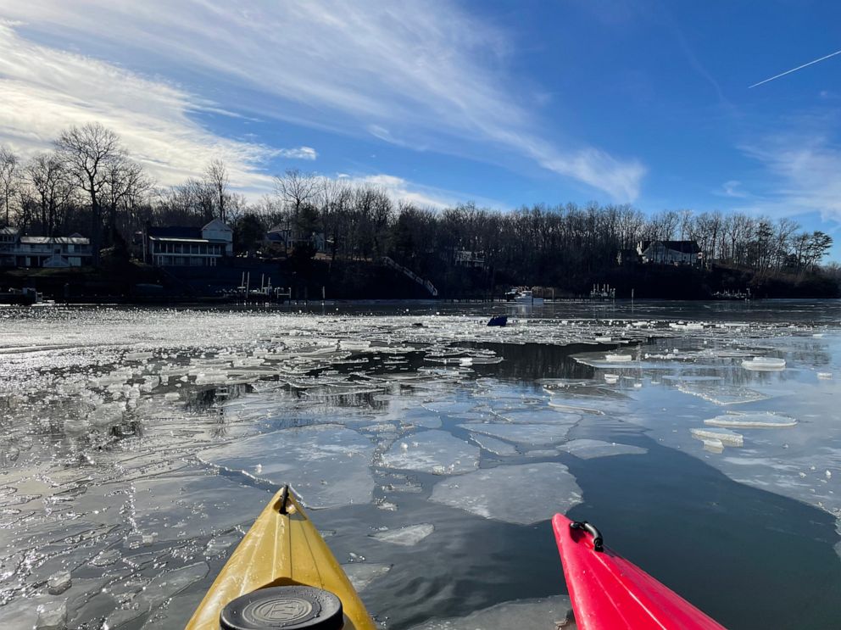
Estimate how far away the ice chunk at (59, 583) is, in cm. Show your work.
Opposite edges: (47, 583), (71, 583)
Actual size ≈ 14.9 cm
Size in pixels = 71 - 47 = 24 px
Focal length ≈ 570 px
Depth = focal length * actual size / size in pixels = 570 * 14.9 / 24 = 353.9 cm
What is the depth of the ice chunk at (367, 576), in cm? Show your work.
Opposite edges: (342, 566), (390, 566)
Actual size ≈ 31.1 cm
Size in pixels = 390 - 342 = 48 px
Depth = focal length * actual size / size in pixels = 570 * 31.1 / 48 = 369.3 cm
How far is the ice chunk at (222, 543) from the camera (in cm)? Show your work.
Opposite edges: (206, 544), (245, 534)
Actual size ≈ 28.0 cm
Size in pixels = sqrt((245 - 206)^2 + (544 - 534)^2) = 40 px
Depth = focal length * actual size / size in pixels = 570 * 28.0 / 40 = 399.0 cm
